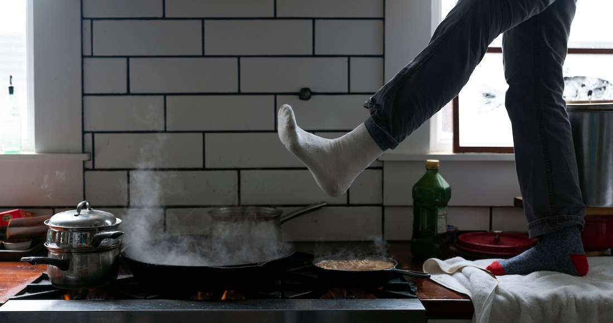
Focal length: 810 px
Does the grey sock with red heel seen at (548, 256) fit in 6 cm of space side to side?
No

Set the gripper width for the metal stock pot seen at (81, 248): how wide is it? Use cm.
Looks like 19 cm.

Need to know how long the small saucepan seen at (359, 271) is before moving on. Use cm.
It's 26 cm long.

